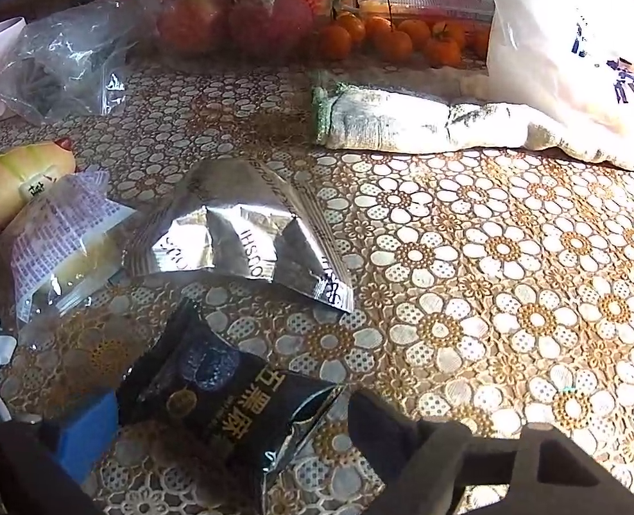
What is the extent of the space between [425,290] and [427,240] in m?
0.04

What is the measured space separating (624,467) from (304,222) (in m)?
0.17

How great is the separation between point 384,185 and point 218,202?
0.12 m

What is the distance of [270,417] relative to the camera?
5.68 inches

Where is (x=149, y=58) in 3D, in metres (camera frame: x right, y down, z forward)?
(-0.175, -0.222, 0.470)

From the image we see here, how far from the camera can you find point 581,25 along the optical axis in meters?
0.27

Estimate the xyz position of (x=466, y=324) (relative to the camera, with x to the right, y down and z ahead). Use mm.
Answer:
(67, 28, 204)

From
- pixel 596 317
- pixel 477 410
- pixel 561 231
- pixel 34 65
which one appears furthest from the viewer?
pixel 34 65

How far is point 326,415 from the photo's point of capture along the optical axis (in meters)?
0.17

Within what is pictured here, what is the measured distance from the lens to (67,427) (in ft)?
0.30

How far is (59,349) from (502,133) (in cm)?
29.5

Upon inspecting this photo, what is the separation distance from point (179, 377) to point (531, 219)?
0.682 ft

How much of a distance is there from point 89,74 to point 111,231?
0.25m

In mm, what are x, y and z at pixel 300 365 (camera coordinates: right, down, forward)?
(-6, 44, 191)

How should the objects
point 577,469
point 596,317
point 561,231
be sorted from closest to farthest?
point 577,469 < point 596,317 < point 561,231

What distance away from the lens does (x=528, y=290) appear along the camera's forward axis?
0.22 meters

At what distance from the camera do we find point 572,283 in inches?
8.63

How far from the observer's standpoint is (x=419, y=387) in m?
0.18

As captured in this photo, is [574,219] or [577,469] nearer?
[577,469]

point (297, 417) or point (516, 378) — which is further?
point (516, 378)

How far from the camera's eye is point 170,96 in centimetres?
39.3

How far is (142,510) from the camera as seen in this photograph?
14.5 cm

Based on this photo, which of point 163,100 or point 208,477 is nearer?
point 208,477
